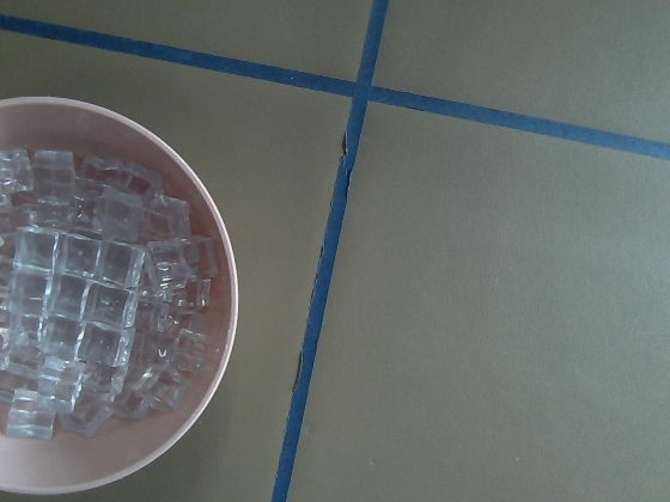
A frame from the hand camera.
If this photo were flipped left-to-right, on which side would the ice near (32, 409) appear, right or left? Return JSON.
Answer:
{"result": "right"}
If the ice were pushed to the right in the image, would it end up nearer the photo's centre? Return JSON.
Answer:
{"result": "yes"}
